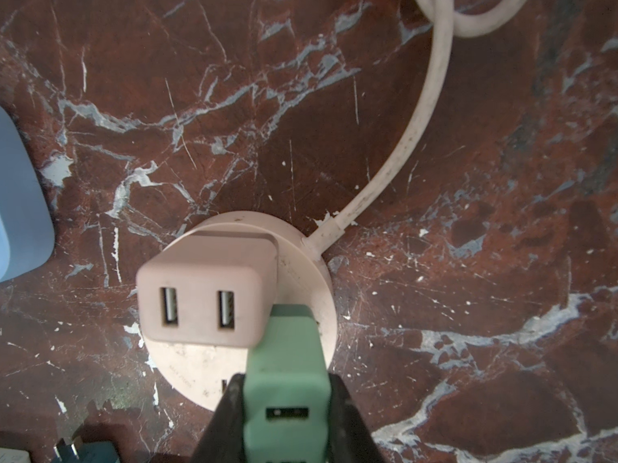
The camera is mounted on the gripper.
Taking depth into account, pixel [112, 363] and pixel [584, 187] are 0.288 m apart.
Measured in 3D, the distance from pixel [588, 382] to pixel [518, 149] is 0.135 m.
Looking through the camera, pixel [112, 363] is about 0.172 m away.
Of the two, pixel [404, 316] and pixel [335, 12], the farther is pixel [404, 316].
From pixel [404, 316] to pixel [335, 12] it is 0.153 m.
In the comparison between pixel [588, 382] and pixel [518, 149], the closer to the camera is pixel [518, 149].
